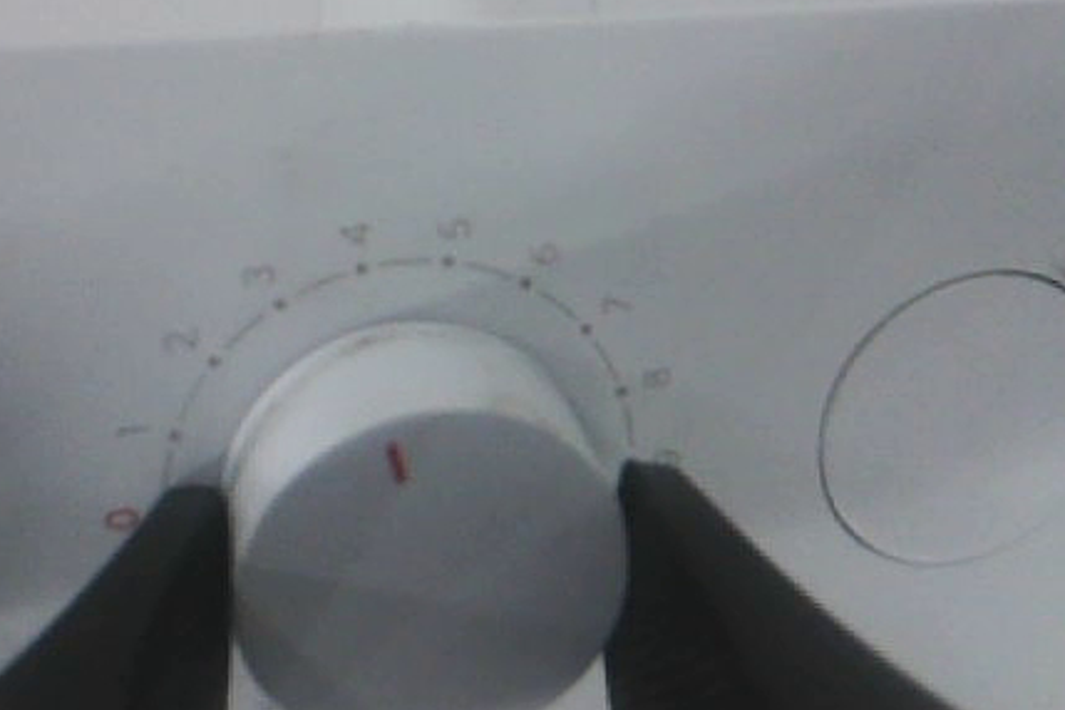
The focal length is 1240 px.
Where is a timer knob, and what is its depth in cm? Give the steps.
Position in the image: (423, 572)
Endpoints: (232, 548), (620, 519)
Size in the image = sqrt((620 - 232)^2 + (548 - 519)^2) = 389 px
Actual size: about 3.3 cm
Depth = focal length * actual size / size in the image = 1240 * 3.3 / 389 = 10.5 cm
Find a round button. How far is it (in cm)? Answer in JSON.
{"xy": [969, 418], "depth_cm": 13.3}
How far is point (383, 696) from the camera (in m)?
0.111
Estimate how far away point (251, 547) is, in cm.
10.4
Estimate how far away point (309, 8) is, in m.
0.121
